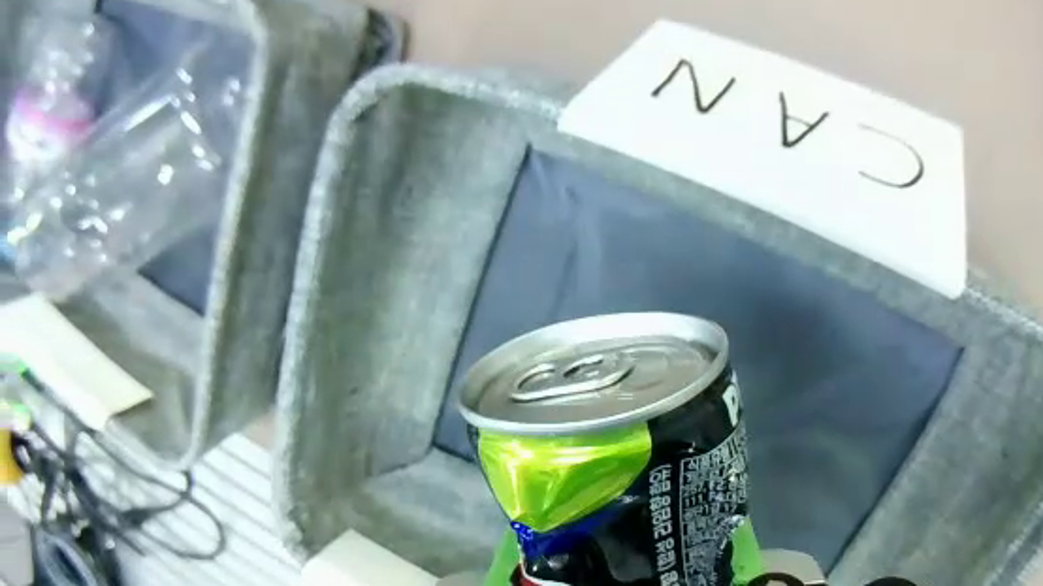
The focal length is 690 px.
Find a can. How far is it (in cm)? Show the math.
Position in the image: (605, 419)
Edges: (523, 557), (747, 506)
Span in pixels = sqrt((747 - 523)^2 + (557 - 506)^2) = 230 px
Real span: about 4.2 cm
Depth = focal length * real span / span in pixels = 690 * 4.2 / 230 = 12.6 cm
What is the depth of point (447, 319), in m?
0.310
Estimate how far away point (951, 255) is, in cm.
18.4
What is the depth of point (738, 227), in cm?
28.0
